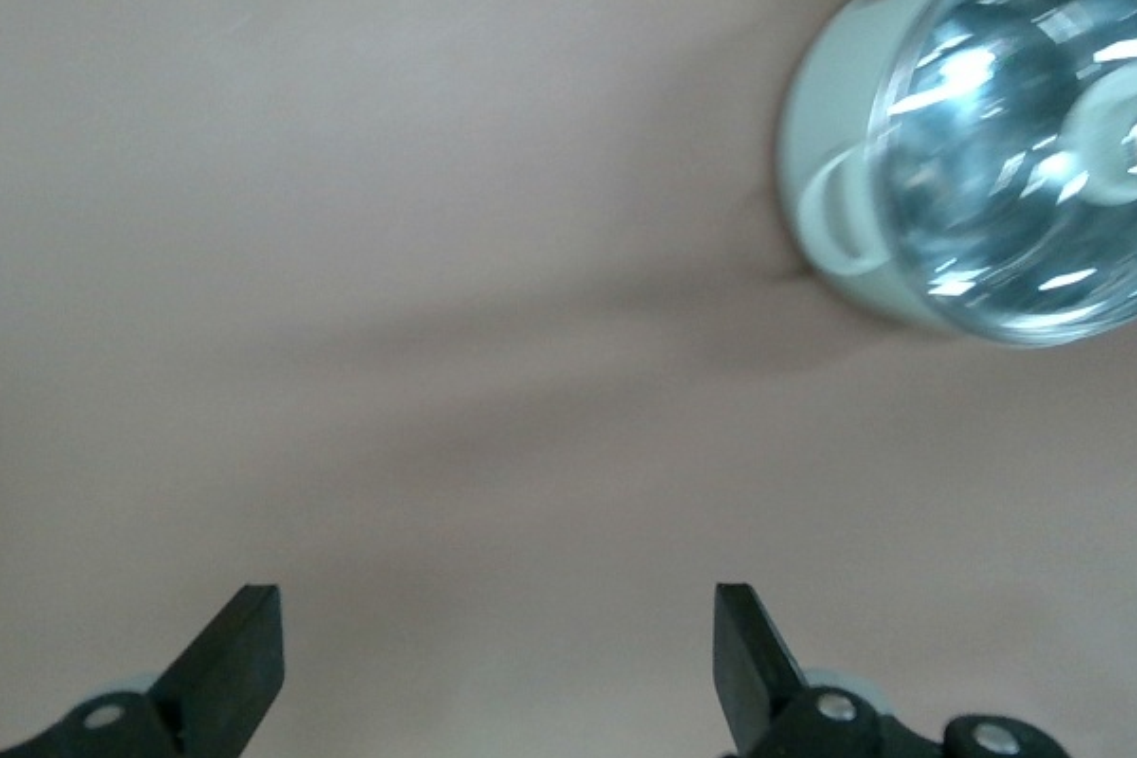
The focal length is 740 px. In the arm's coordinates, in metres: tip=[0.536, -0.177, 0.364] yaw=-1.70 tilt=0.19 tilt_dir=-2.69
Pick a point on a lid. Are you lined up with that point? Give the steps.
Lid: pixel (1009, 120)
Spot straight below the gripper: (474, 285)
Offset right in the picture ≈ 0.328 m
Offset up in the picture ≈ 0.105 m
Picture right, in the arm's axes = (cos(yaw), sin(yaw)) = (cos(-1.70), sin(-1.70)) = (-0.129, -0.992)
Picture up, in the arm's axes = (-sin(yaw), cos(yaw)) = (0.992, -0.129)
Move = offset right * picture right + offset up * picture up = 0.328 * (-0.129, -0.992) + 0.105 * (0.992, -0.129) = (0.062, -0.339) m
Target = tip + move = (0.536, -0.177) + (0.062, -0.339) = (0.598, -0.516) m
Distance to move = sqrt(0.062^2 + (-0.339)^2) = 0.345 m
Lined up (within 0.02 m)? 0.345 >= 0.02, so no
